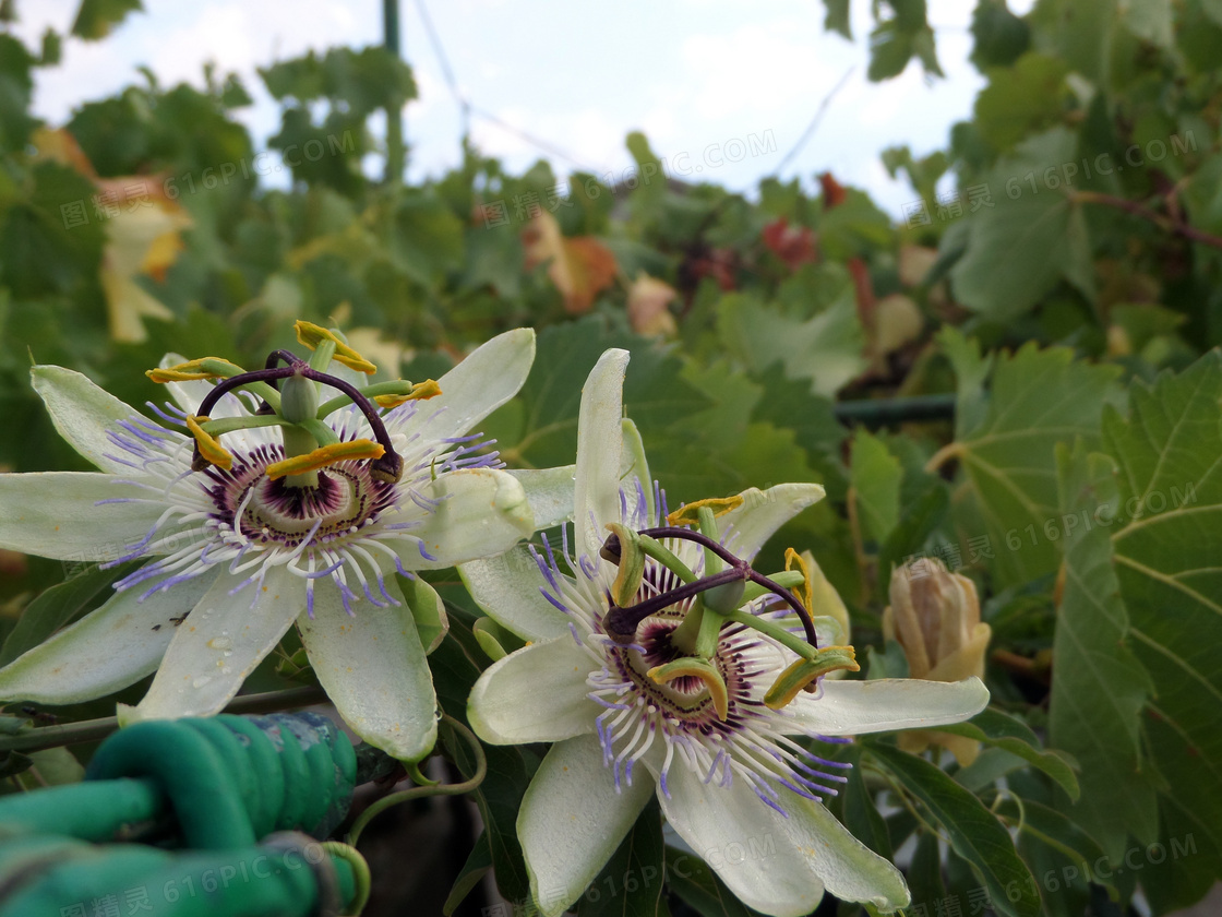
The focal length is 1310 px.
[INFO] the pale yellow bud at (936, 635) grip opening: 2 centimeters
[INFO] further back: the pale yellow bud at (936, 635) or the flower center at (297, 505): the pale yellow bud
[INFO] more distant: the green leaf at (1097, 669) or the yellow anther at (325, 457): the green leaf
[INFO] the white petal at (598, 452) ↔ the green leaf at (1097, 669) distance: 12 centimeters
[INFO] line length the pale yellow bud at (936, 635) to the flower center at (297, 505): 11 centimeters
